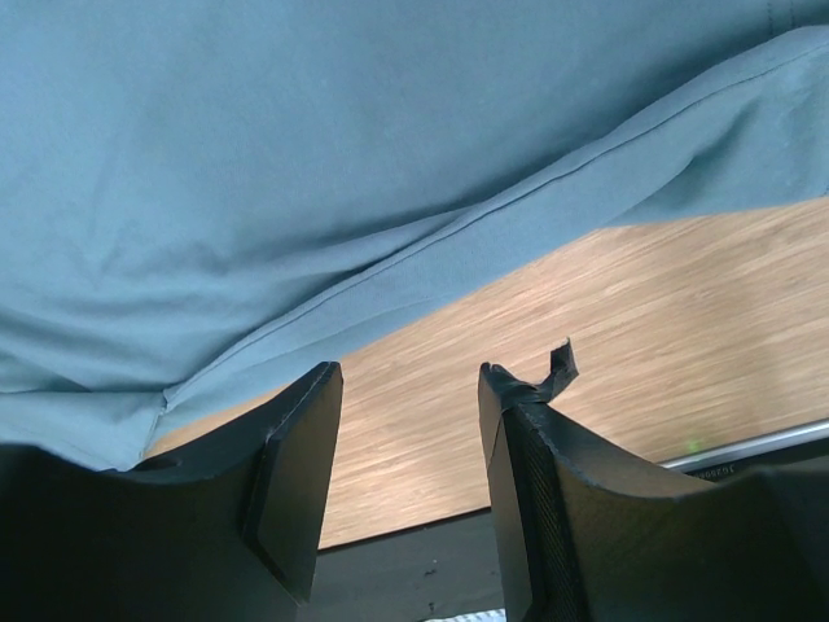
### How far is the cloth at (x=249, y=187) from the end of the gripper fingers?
Estimated at 15.7 cm.

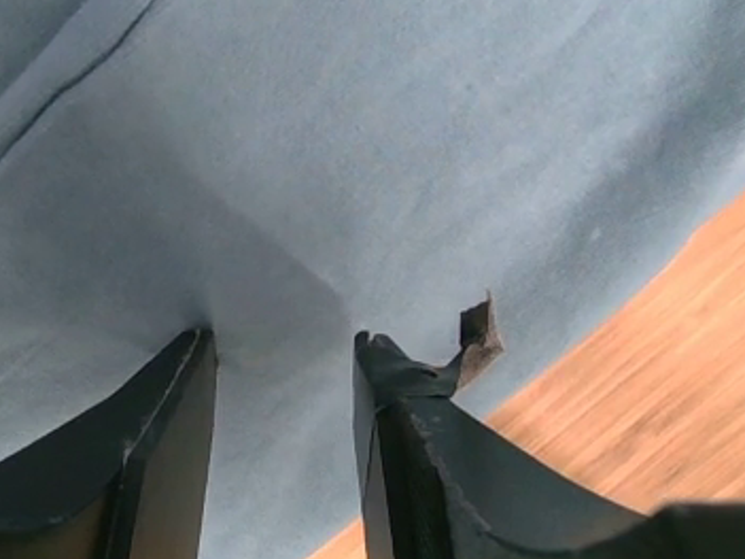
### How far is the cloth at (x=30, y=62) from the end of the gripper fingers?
Estimated at 6.5 cm.

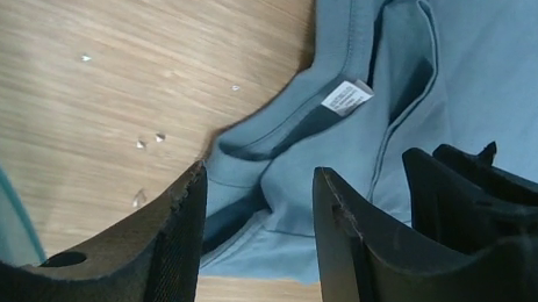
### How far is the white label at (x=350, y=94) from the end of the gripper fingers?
Estimated at 12.5 cm.

